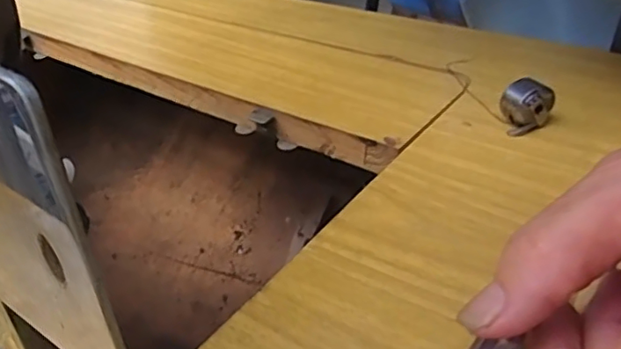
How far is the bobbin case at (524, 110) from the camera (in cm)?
28.8
